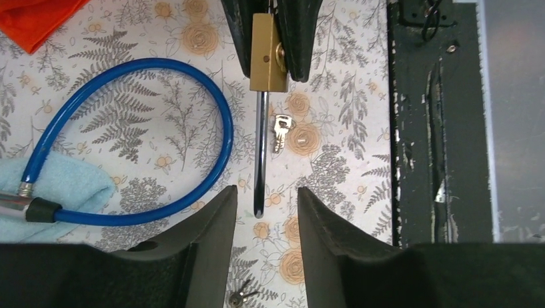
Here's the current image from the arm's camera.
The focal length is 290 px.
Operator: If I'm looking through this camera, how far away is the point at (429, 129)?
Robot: 0.356 metres
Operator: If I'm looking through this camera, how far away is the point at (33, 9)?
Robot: 0.322 metres
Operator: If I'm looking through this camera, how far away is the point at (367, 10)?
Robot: 0.368 metres
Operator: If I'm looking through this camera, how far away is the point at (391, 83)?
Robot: 0.363 metres
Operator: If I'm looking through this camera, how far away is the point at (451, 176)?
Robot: 0.349 metres
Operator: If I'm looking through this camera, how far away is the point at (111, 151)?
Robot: 0.318 metres
